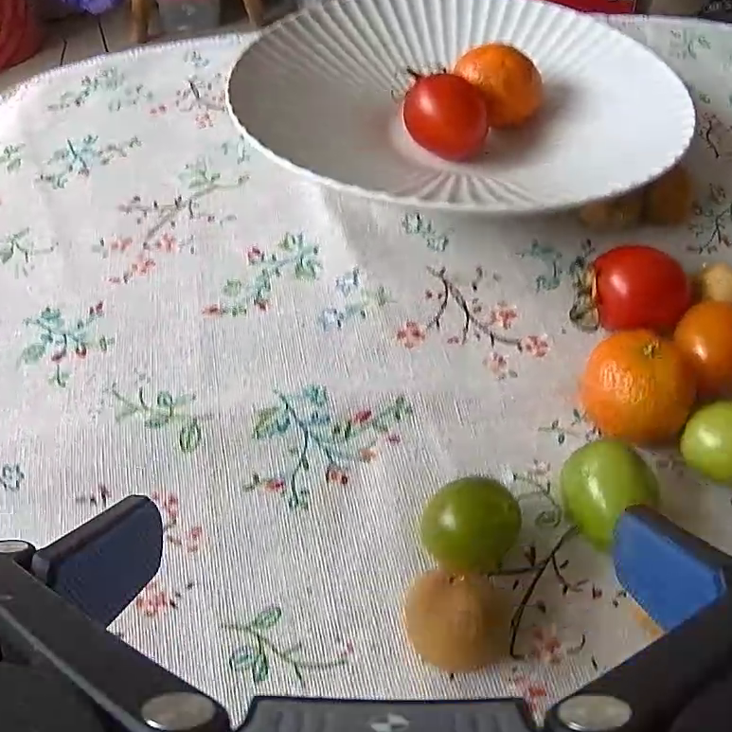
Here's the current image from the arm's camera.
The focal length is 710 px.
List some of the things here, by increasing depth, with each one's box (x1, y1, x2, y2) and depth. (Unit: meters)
brown round fruit: [403, 568, 506, 672], 0.159 m
green cherry tomato: [420, 476, 522, 573], 0.177 m
green cherry tomato: [559, 439, 660, 549], 0.184 m
red tomato: [591, 245, 691, 333], 0.228 m
brown round fruit: [577, 192, 644, 230], 0.280 m
brown round fruit: [645, 166, 693, 225], 0.281 m
red tomato: [402, 73, 490, 161], 0.286 m

